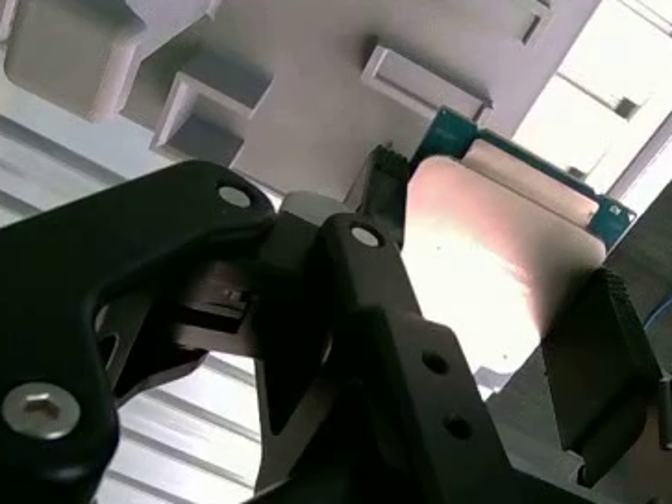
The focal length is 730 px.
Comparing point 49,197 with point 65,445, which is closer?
point 65,445

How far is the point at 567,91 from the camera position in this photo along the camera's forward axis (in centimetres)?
33.0

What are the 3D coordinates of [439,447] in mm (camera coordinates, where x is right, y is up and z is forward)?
(11, -20, 74)

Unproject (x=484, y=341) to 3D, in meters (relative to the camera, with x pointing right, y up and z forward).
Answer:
(0.032, -0.019, 0.156)

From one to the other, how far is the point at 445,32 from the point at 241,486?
312mm

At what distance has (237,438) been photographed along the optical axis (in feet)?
1.50

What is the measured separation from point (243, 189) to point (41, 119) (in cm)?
28.8

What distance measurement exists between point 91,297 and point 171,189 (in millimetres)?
29

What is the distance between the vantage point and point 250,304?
10.9 cm

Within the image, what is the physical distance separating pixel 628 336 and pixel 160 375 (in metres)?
0.08

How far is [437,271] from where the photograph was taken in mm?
148

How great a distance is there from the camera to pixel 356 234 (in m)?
0.11

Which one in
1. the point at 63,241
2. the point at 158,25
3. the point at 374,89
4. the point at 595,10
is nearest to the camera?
the point at 63,241

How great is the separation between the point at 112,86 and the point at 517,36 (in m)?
0.18

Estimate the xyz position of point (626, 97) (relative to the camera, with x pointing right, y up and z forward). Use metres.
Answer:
(0.134, 0.072, 0.329)

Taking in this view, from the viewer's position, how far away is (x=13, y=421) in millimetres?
65

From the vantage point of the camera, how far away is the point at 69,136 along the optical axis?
1.219ft

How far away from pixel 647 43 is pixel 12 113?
0.30m

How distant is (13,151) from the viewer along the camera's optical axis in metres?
0.38

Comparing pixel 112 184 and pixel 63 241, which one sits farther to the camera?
pixel 112 184

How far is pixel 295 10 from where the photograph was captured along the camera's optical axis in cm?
32.3

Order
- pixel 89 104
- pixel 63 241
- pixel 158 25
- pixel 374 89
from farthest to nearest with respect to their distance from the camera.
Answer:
pixel 374 89, pixel 158 25, pixel 89 104, pixel 63 241

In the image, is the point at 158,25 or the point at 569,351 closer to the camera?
the point at 569,351
